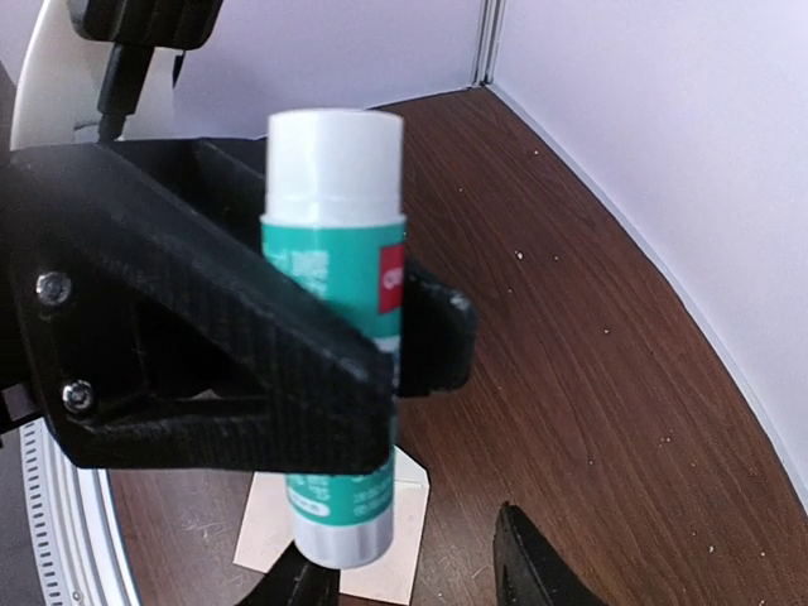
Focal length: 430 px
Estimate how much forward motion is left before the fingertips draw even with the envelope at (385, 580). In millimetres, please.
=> 131 millimetres or so.
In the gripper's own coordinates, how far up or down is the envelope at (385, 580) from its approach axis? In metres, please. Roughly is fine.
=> Shift 0.26 metres down.
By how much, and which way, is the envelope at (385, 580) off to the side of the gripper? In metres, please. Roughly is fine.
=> From here, 0.02 metres to the left.
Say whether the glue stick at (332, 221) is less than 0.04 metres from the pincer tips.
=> No
